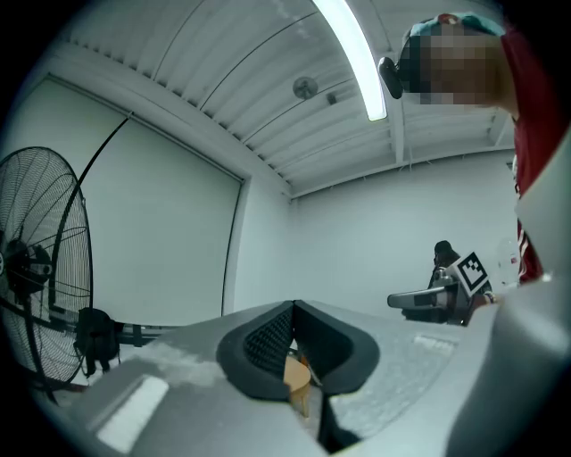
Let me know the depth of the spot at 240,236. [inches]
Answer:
Maybe 60.4 in.
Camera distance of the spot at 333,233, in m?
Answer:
About 1.994 m from the camera.
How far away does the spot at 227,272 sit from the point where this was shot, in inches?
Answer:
The spot at 227,272 sits about 58.1 in away.
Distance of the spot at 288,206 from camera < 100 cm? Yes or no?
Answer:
No.
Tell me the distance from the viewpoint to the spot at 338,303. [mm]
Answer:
Roughly 1632 mm.
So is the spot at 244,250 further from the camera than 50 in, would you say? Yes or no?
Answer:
Yes.
